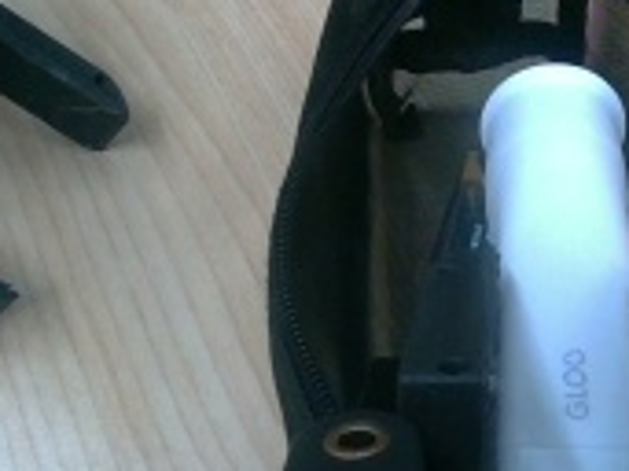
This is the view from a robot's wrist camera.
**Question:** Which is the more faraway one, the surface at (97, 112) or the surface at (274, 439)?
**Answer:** surface at (97, 112)

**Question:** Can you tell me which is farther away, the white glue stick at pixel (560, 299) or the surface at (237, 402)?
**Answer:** surface at (237, 402)

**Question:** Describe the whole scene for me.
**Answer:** An open black zippered pouch lies on a light wood-grain surface, with a white tube marked GLOO and some dark items in it. Dark gripper parts show at the left edge, and the picture is a little blurry.

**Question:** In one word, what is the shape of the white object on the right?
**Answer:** Cylinder

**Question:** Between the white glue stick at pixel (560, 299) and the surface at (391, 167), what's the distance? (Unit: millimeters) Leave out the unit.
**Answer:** 131

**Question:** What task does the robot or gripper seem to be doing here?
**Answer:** It seems to be putting items into a pouch or taking them out.

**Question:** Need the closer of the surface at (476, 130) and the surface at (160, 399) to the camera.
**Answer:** surface at (160, 399)

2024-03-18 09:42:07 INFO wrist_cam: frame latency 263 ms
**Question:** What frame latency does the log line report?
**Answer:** 263 ms

